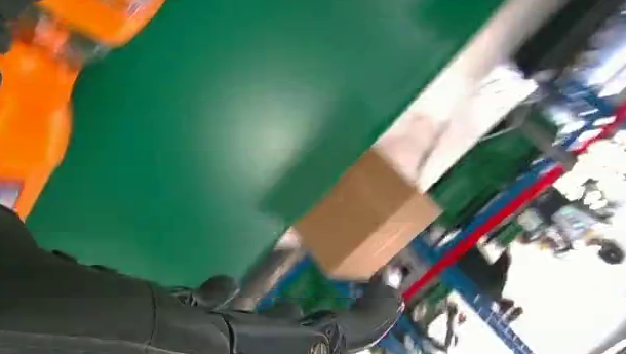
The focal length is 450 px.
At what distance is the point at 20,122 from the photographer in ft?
0.855

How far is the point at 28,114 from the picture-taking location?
0.262 m

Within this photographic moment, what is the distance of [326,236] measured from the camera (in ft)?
2.537

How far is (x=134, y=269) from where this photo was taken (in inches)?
21.82

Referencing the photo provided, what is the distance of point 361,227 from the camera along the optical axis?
0.753 m

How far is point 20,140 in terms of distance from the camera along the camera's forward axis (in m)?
0.265

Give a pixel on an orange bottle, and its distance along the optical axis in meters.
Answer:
[31, 107], 0.260 meters

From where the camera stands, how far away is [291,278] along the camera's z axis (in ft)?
8.910

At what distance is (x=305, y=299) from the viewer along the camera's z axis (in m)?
2.689
